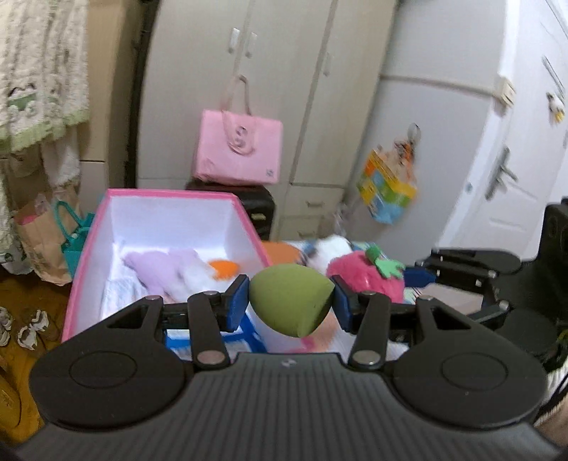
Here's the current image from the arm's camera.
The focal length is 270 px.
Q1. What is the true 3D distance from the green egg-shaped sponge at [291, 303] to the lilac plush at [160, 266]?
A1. around 10.8 in

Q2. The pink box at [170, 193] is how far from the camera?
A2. around 14.7 in

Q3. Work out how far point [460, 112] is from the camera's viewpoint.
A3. around 29.9 in

